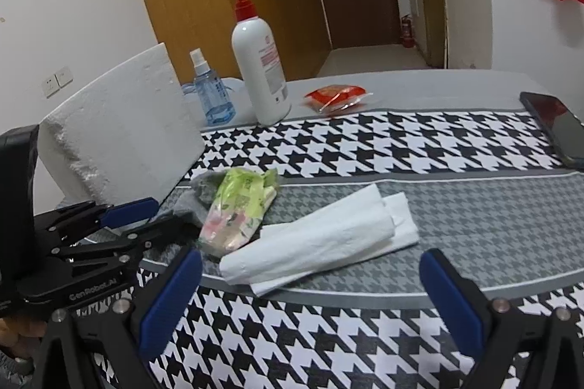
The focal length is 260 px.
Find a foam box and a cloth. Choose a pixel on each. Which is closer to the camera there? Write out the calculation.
Foam box: pixel (125, 139), depth ≈ 21.8 cm
Cloth: pixel (346, 227), depth ≈ 16.3 cm
Comparison: 16.3 < 21.8
Answer: cloth
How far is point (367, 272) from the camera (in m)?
0.16
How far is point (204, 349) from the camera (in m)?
0.14
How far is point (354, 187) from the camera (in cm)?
22.6
